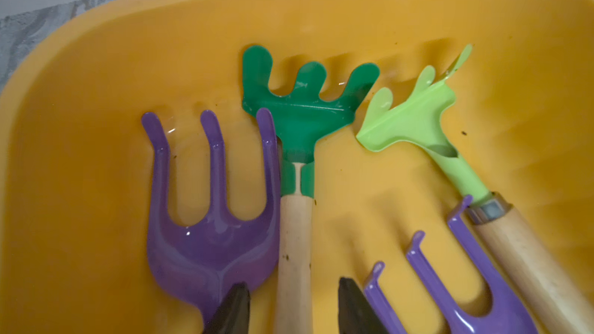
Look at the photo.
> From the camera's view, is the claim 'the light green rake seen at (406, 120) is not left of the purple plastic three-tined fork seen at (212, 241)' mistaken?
no
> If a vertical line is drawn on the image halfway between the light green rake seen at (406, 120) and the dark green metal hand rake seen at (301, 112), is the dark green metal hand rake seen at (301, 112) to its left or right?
left
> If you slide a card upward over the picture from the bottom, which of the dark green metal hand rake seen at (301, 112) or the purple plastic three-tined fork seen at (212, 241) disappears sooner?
the purple plastic three-tined fork
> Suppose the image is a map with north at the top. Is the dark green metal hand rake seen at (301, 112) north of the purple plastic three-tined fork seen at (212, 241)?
yes
